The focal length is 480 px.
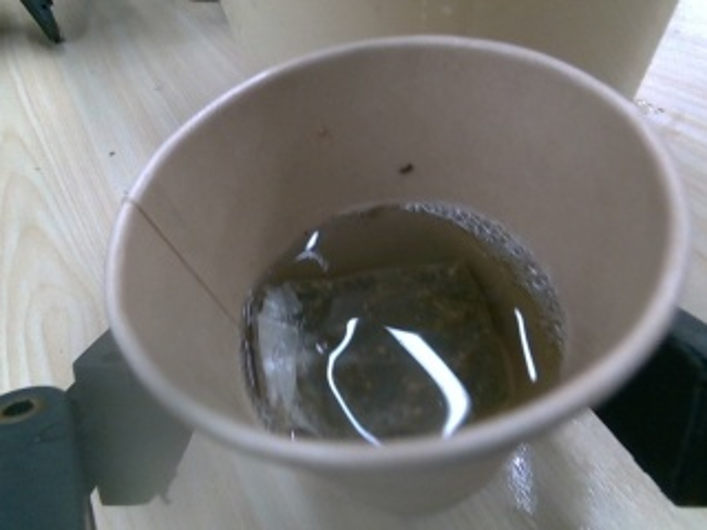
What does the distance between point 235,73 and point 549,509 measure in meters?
0.232

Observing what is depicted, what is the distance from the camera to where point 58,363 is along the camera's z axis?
155 mm

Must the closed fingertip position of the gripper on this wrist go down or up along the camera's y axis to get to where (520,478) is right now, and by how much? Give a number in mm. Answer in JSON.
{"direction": "down", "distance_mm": 45}

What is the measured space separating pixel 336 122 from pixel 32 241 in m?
0.170

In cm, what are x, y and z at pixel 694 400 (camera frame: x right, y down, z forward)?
(4.6, 1.8, 6.5)

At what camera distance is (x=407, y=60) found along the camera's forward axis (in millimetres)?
73

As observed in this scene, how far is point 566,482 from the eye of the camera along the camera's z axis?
113 mm

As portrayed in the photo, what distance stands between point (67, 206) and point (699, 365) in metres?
0.221

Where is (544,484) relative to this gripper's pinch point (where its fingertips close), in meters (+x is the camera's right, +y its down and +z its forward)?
(0.038, 0.045, 0.001)

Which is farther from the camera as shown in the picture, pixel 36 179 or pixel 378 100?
pixel 36 179

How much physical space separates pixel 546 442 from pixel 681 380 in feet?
0.192

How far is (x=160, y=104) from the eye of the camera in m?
0.240

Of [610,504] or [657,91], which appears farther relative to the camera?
[657,91]

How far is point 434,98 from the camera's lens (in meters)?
0.077

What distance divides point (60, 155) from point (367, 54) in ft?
0.691

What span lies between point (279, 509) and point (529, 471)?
0.062m

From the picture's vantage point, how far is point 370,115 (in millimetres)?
81

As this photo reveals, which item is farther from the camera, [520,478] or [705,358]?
[520,478]

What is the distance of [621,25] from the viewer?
118mm

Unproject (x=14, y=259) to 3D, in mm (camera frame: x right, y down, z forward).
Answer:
(-135, -2, 187)

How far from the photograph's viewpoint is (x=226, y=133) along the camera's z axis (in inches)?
2.86

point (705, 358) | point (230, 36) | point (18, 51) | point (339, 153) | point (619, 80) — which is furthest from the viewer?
point (18, 51)

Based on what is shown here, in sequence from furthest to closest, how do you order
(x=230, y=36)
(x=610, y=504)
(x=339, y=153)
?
(x=230, y=36) → (x=610, y=504) → (x=339, y=153)

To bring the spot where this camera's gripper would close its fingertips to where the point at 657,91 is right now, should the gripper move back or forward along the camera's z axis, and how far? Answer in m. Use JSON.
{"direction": "forward", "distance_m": 0.076}

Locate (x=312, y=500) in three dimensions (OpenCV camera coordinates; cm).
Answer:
(-1.0, 5.8, 11.9)

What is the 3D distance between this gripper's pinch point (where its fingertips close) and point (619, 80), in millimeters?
93

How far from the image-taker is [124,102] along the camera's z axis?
0.246 meters
